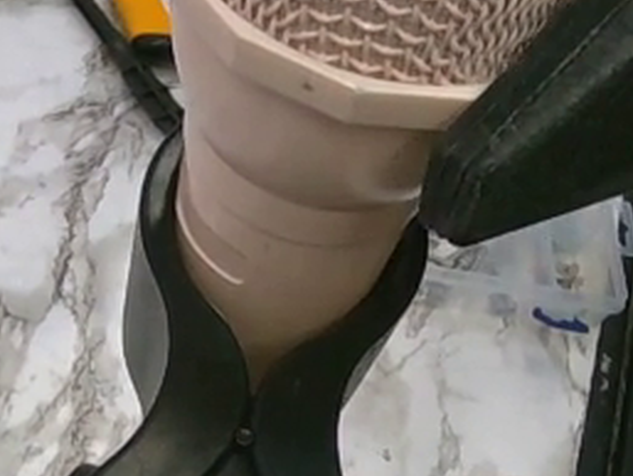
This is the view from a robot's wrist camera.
depth from camera for pixel (70, 378)
Tell me briefly.
=> 0.481 metres.
Estimate the distance from the camera to pixel (397, 53). Tell me briefly.
=> Depth: 0.111 metres.
Compare the depth of pixel (380, 376) and pixel (552, 139); which is closer to the camera? Tell me briefly.
=> Going with pixel (552, 139).
Pixel (629, 48) further away than pixel (567, 336)? (Y/N)
=> N.
